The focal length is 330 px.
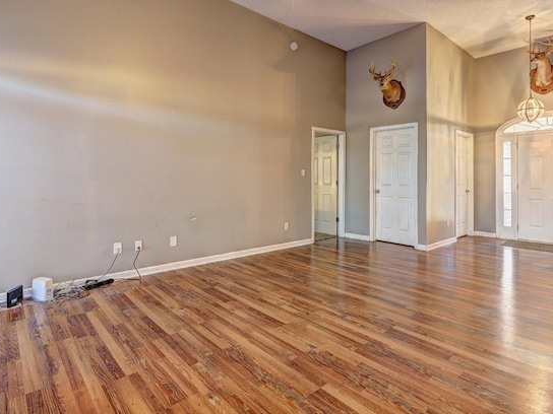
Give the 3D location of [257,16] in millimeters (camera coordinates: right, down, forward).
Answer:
(-289, -2872, 4922)

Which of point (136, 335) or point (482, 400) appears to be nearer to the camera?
point (482, 400)

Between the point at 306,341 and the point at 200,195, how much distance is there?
8.75 ft

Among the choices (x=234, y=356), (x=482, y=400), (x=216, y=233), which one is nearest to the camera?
(x=482, y=400)

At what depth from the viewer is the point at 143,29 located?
3.82 metres

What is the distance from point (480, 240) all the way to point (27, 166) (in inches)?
278

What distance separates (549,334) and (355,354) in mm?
1546

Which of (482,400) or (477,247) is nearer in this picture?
(482,400)

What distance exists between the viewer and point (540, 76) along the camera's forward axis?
19.2 ft

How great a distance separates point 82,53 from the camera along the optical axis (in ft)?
11.2

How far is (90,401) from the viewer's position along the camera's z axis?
5.49ft

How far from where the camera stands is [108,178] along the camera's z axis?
3.63 meters

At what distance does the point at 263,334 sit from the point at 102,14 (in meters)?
3.73

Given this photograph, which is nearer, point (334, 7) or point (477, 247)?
point (334, 7)

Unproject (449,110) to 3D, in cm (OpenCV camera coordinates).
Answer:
(306, -172, 595)

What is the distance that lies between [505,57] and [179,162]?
20.8 ft

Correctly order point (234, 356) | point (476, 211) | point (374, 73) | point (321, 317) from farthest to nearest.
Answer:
point (476, 211) → point (374, 73) → point (321, 317) → point (234, 356)

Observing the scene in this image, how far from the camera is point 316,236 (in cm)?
664

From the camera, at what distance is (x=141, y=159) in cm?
387

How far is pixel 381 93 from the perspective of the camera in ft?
19.4

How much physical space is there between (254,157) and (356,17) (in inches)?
104

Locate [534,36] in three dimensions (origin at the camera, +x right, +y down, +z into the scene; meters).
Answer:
(4.29, -2.86, 5.67)

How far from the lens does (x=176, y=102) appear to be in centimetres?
412
